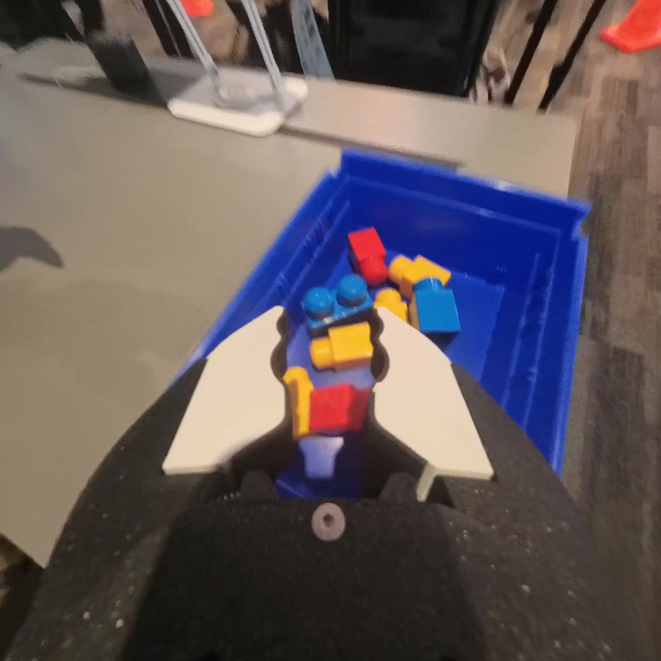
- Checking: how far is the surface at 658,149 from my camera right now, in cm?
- 145.7 centimeters
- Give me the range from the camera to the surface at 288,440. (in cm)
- 7.4 centimeters
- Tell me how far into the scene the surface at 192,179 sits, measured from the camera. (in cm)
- 42.5 centimeters
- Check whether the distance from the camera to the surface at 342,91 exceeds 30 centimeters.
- yes
